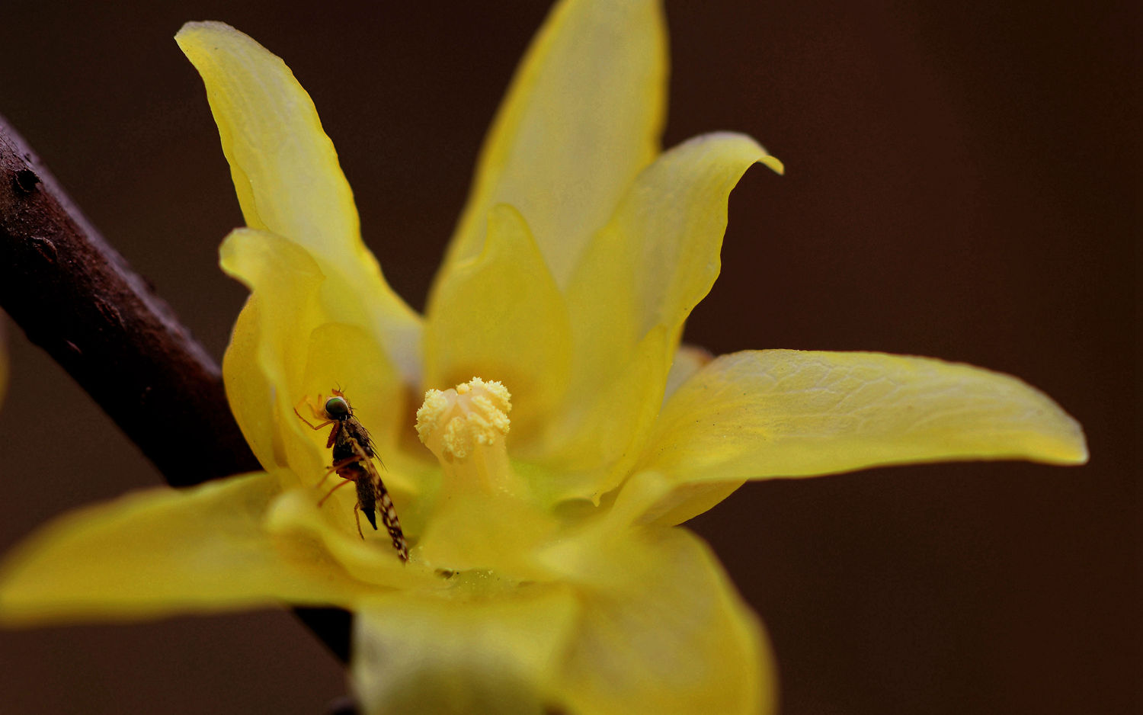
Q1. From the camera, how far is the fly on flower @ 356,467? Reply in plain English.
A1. The distance from the camera to the fly on flower @ 356,467 comes out to 4.6 cm.

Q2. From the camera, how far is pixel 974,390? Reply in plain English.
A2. Along the camera's viewing axis, pixel 974,390 is 4.1 cm out.

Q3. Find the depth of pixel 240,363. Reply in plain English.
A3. Pixel 240,363 has a depth from the camera of 4.3 cm.

